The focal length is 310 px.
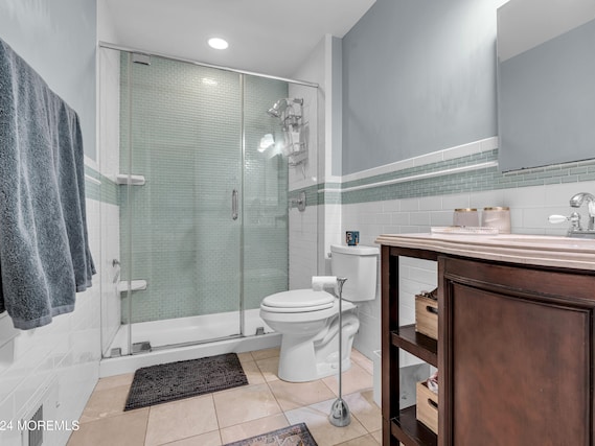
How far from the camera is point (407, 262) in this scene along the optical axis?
172cm

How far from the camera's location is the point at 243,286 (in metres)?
2.66

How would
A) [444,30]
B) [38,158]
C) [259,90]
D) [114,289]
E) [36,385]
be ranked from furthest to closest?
[259,90] > [114,289] > [444,30] > [36,385] > [38,158]

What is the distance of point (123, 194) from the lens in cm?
235

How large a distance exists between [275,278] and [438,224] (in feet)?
5.30

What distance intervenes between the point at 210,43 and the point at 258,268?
74.1 inches

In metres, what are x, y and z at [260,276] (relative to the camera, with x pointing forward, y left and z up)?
(2.75, 0.31, -0.47)

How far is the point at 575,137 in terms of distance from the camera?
1.00m

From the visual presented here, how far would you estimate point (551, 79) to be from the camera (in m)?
1.07

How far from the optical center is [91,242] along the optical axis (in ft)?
5.66

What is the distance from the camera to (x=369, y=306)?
2.11 metres

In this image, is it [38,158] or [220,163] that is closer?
[38,158]

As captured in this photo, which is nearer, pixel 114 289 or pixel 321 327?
pixel 321 327

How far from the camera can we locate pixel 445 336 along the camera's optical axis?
856 millimetres

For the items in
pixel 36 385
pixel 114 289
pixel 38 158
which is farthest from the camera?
pixel 114 289

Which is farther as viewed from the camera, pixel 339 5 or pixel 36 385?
pixel 339 5

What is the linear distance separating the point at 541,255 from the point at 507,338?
0.21 meters

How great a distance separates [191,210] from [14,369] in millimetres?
1787

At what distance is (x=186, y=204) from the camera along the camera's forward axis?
8.59 feet

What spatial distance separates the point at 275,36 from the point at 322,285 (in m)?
1.99

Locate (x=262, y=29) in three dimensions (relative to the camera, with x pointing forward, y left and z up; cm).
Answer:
(234, 25, 144)

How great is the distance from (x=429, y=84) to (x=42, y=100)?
64.0 inches

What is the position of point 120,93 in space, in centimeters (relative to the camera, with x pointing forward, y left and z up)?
(229, 126, 93)
